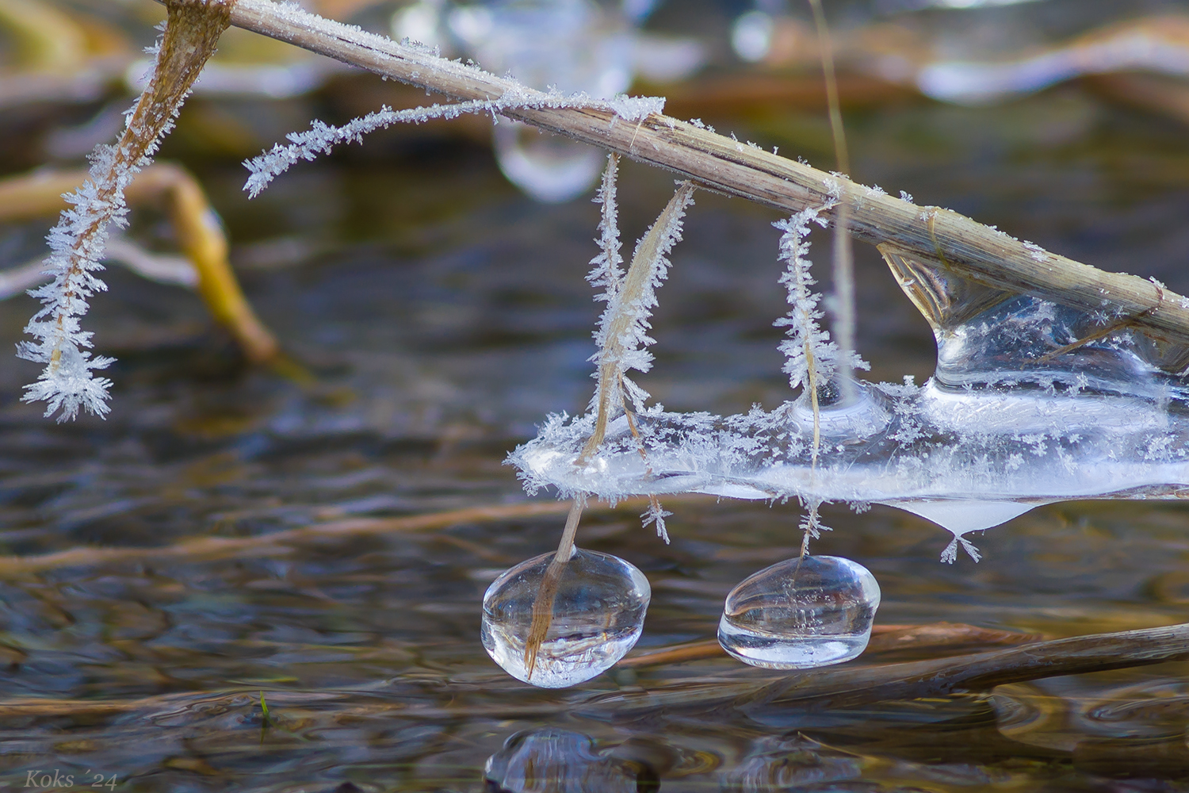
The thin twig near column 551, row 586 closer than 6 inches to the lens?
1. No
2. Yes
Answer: 1. No
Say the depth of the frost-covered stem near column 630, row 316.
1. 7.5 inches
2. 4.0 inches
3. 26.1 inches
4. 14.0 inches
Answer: 1. 7.5 inches
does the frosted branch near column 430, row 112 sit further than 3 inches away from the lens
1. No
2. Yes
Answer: 2. Yes
